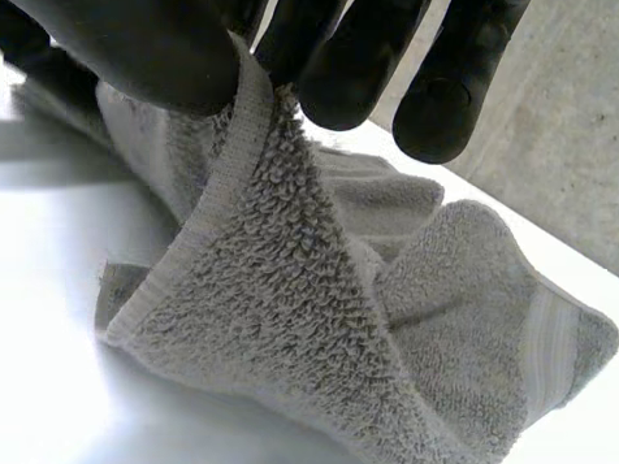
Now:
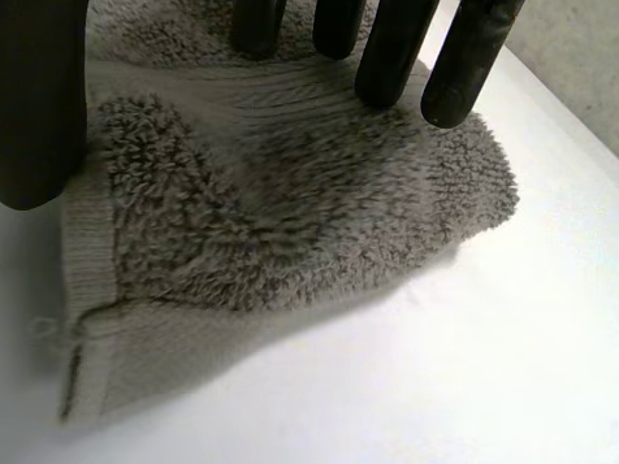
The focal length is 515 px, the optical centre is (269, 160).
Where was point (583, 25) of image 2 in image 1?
out of view
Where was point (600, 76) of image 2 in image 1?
out of view
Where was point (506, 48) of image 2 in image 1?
out of view
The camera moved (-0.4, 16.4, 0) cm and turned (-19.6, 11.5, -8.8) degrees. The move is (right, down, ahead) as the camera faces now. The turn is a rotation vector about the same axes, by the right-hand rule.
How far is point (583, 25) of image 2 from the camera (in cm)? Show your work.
In image 1: out of view, so can't triangulate
Depth ≈ 63.1 cm
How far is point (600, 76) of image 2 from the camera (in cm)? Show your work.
In image 1: out of view, so can't triangulate
Depth ≈ 63.7 cm
